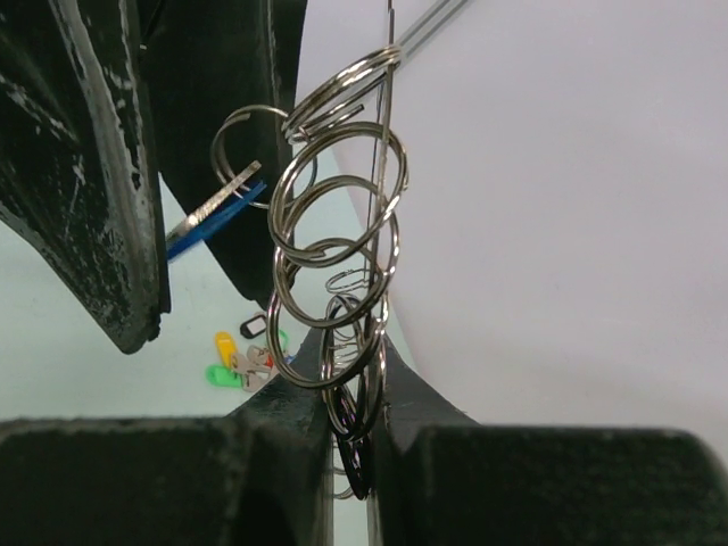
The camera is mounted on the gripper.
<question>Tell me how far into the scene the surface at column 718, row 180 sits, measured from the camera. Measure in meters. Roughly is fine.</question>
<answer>0.58 meters</answer>
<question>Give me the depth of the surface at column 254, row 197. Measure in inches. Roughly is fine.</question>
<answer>5 inches</answer>
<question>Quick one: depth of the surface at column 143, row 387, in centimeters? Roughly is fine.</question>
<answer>45 centimeters</answer>
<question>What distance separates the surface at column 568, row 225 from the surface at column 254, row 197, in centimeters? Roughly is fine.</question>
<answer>65 centimeters</answer>
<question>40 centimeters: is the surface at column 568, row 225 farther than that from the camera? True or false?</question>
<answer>true</answer>
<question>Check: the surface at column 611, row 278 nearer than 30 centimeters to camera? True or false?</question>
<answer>false</answer>
